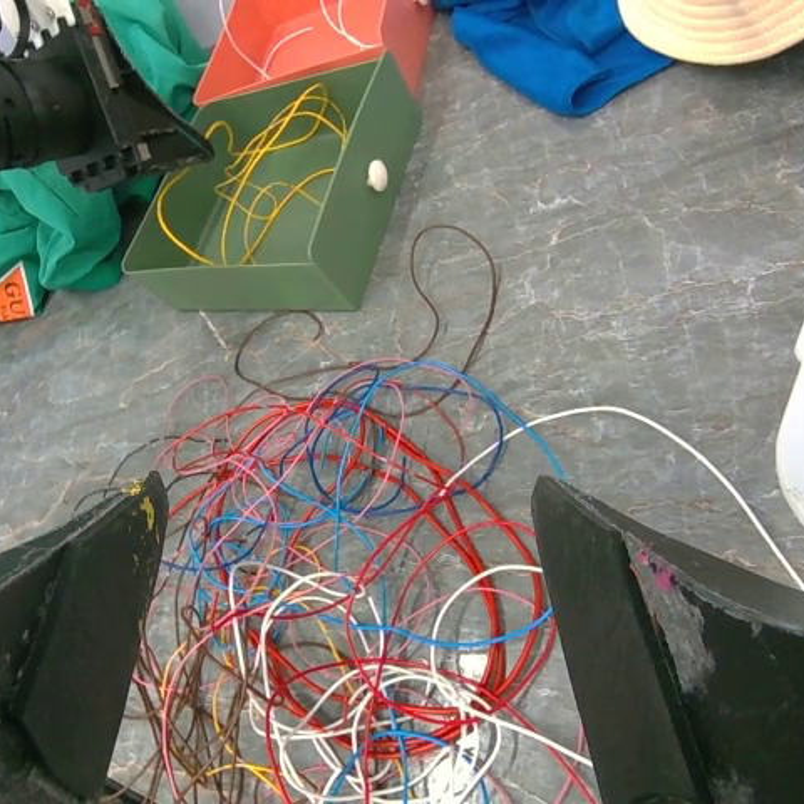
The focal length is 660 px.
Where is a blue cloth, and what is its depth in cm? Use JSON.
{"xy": [570, 54], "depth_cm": 45.1}
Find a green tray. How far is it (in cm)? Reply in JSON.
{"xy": [314, 260], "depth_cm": 41.1}
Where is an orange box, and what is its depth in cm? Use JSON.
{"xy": [277, 41], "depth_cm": 67.0}
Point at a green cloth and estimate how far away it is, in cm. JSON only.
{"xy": [9, 218], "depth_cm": 62.0}
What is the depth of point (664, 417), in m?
0.328
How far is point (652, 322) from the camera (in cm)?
35.4
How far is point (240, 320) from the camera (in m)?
0.514
